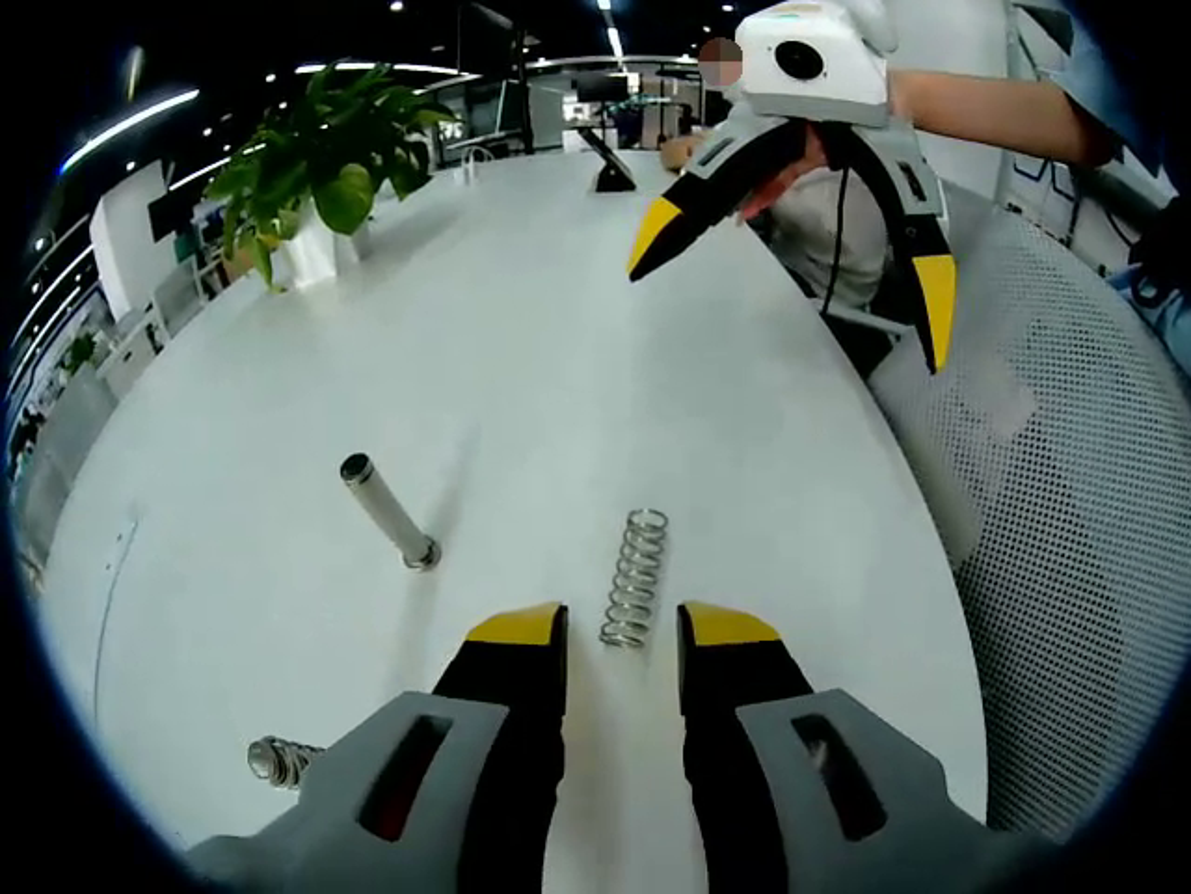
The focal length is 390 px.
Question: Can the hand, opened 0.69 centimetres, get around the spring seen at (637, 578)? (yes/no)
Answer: No.

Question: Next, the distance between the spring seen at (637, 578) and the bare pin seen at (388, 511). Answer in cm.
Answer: 9.0 centimetres.

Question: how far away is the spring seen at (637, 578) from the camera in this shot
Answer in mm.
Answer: 132 millimetres.

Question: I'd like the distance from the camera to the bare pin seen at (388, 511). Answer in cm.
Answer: 11.7 centimetres.

